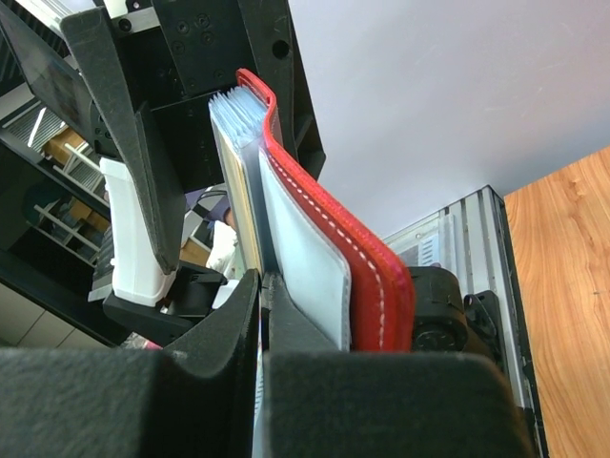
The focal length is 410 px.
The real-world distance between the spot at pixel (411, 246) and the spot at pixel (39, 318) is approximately 394.3 cm.
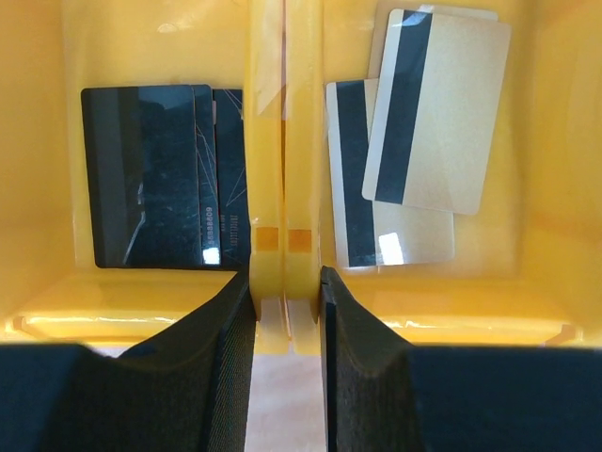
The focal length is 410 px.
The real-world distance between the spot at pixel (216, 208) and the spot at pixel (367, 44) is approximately 10.8 cm.
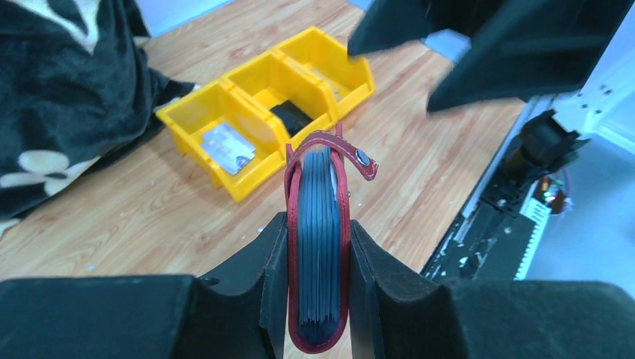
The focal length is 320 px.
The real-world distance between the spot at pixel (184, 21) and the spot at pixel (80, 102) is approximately 42.8 cm.
